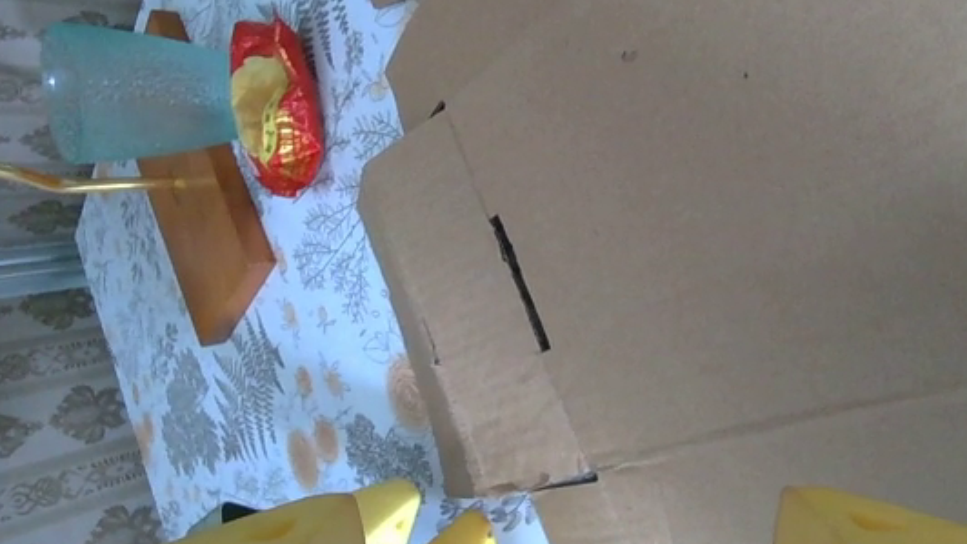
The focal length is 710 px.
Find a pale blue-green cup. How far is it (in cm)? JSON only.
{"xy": [126, 95], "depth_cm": 37.7}
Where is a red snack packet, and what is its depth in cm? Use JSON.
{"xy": [271, 80], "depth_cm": 38.6}
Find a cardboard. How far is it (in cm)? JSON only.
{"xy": [800, 168], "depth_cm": 20.9}
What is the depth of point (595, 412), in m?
0.277
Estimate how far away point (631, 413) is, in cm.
26.5
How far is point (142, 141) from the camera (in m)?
0.397
